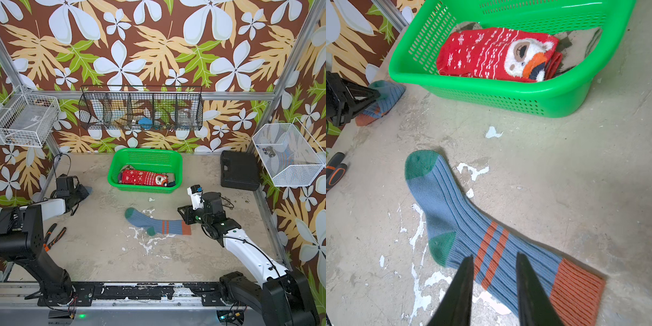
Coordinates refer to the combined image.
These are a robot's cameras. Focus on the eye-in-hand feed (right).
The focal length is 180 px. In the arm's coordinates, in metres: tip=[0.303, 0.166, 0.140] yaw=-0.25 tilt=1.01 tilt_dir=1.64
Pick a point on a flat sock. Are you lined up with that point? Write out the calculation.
Flat sock: pixel (459, 214)
Spot straight below the gripper: (545, 265)
Gap right in the image ~ -0.115 m
Gap up in the image ~ 0.059 m
Image right, in the arm's axes = (cos(yaw), sin(yaw)) = (cos(-0.25), sin(-0.25)) = (0.969, -0.247)
Image up, in the arm's axes = (-sin(yaw), cos(yaw)) = (0.247, 0.969)
Move = gap right * image right + gap up * image up = -0.115 * (0.969, -0.247) + 0.059 * (0.247, 0.969) = (-0.097, 0.086) m
Target = tip + move = (0.303, 0.166) + (-0.097, 0.086) = (0.206, 0.252) m
Distance to move = sqrt((-0.097)**2 + 0.086**2) = 0.130 m
Lined up (within 0.02 m)? 0.130 >= 0.02, so no
